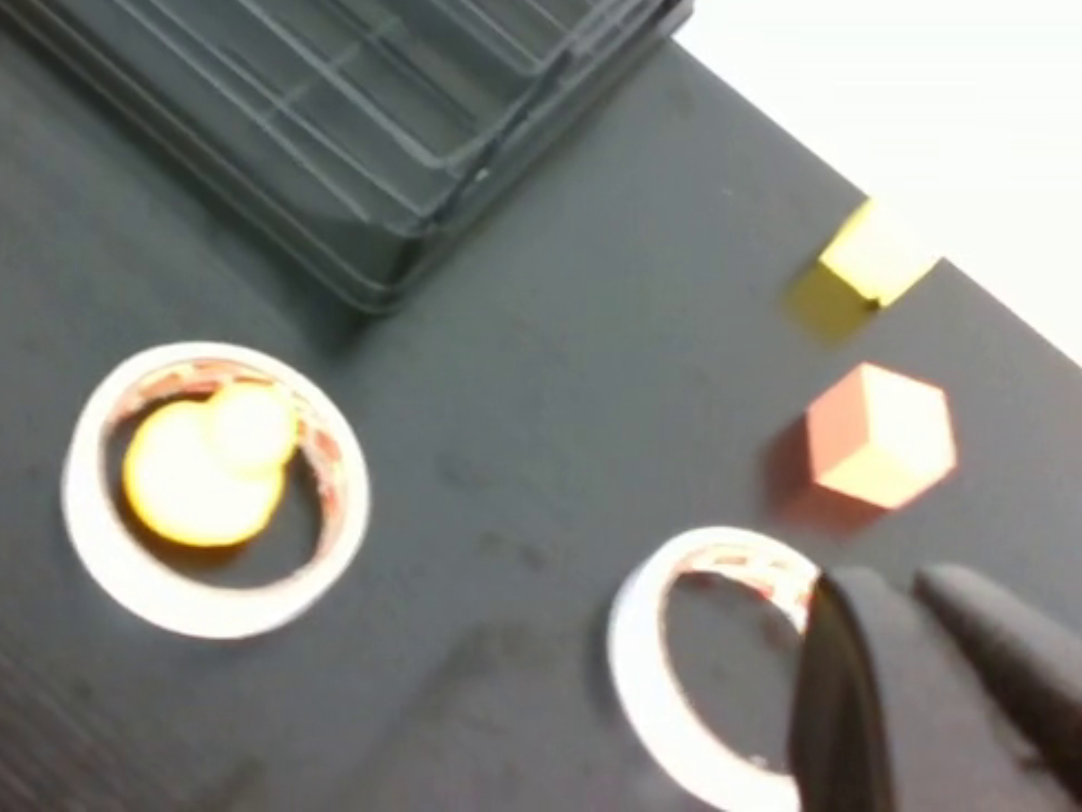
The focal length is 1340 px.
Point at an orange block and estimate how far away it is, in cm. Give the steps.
Pixel: (877, 425)
Edges: (859, 499), (903, 376)
Apparent size = √((903 − 859)² + (499 − 376)²) = 131 px
Real size ≈ 5.0 cm
Distance from the camera = focal length × real size / apparent size = 1340 × 5.0 / 131 = 51.1 cm
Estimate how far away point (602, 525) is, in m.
0.474
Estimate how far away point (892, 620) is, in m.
0.104
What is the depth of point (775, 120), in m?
0.653
